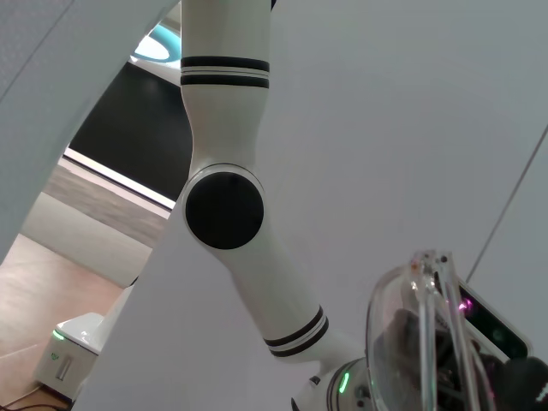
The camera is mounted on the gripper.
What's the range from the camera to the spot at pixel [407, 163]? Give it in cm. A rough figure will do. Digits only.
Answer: 69
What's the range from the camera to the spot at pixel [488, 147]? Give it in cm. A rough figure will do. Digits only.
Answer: 68
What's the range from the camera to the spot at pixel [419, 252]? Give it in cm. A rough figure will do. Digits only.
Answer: 68
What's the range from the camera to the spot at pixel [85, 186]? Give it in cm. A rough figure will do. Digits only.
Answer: 461
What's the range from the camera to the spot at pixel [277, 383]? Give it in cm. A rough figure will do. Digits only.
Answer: 70
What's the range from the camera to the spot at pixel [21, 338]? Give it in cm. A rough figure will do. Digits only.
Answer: 234
